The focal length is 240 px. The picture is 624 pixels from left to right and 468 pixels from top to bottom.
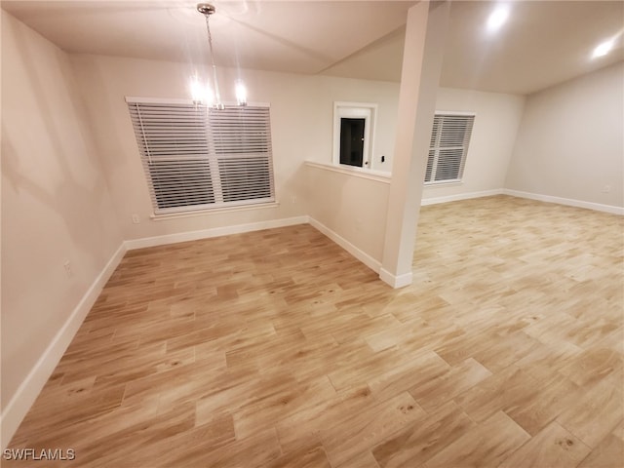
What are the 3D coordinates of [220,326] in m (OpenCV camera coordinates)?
(-0.77, 0.78, 2.04)

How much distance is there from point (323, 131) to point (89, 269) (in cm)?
364

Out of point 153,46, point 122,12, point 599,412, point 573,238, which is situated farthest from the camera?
point 573,238

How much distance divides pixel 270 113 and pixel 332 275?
8.64ft

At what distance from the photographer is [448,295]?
7.79 ft

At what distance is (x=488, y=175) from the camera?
607cm

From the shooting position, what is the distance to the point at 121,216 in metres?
3.34

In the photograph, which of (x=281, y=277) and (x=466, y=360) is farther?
(x=281, y=277)

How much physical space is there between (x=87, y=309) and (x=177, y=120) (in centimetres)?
249

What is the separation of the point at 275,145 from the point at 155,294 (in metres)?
2.67

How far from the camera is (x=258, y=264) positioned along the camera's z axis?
3.04 metres

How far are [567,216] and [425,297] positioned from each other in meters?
4.45

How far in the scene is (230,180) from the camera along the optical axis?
385 cm

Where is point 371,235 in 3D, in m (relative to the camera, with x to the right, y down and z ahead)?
(0.69, 0.02, 2.80)

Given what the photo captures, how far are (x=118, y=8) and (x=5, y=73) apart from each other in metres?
0.90

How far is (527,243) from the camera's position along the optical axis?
3.51 meters

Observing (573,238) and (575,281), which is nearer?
(575,281)

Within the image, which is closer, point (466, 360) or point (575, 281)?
point (466, 360)

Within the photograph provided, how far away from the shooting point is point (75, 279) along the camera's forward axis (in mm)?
2123

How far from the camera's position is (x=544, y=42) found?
3.19 metres

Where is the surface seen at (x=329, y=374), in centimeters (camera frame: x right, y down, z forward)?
(11, 93, 160)

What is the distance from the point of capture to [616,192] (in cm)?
466

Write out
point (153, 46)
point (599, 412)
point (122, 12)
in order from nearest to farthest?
point (599, 412), point (122, 12), point (153, 46)
